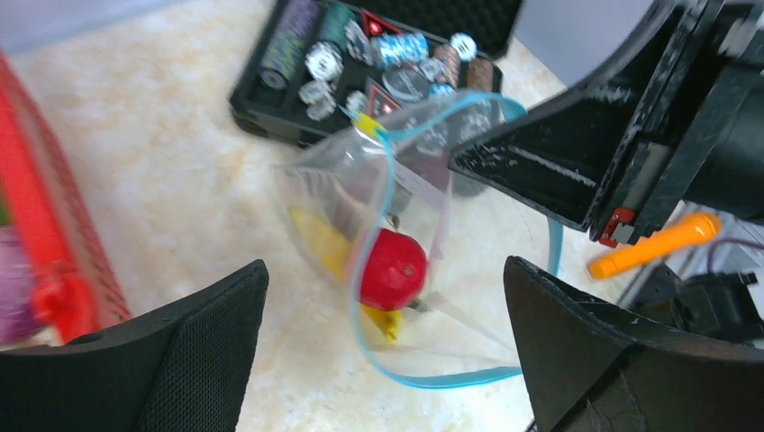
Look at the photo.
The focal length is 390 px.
[request] Does dragging the purple onion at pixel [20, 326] rightward take it away from the middle of the image?
[reply] no
[request] If the camera wanted to lean toward the purple onion, which way would it lean, left or right?
[reply] left
